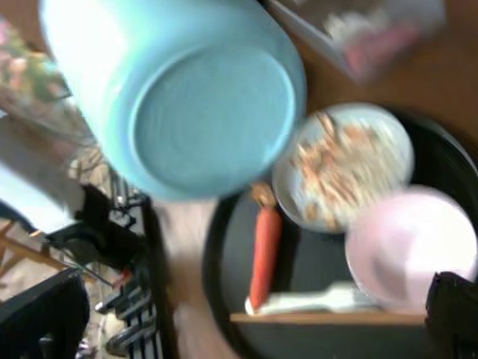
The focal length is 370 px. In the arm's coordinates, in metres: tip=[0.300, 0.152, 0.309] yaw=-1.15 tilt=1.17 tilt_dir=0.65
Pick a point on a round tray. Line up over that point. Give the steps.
Round tray: at (312, 267)
Going straight down, the gripper lands: below the picture
Gap right in the picture ~ -0.097 m
Gap up in the picture ~ 0.141 m
Picture right, in the arm's axes = (cos(yaw), sin(yaw)) = (cos(-1.15), sin(-1.15)) = (0.408, -0.913)
Picture up, in the arm's axes = (-sin(yaw), cos(yaw)) = (0.913, 0.408)
Move = gap right * picture right + gap up * picture up = -0.097 * (0.408, -0.913) + 0.141 * (0.913, 0.408) = (0.089, 0.146) m
Goal = tip + move = (0.300, 0.152) + (0.089, 0.146) = (0.389, 0.298) m
Length of the move = sqrt(0.089**2 + 0.146**2) = 0.171 m
Lined up before the move (within 0.02 m)? 0.171 >= 0.02, so no
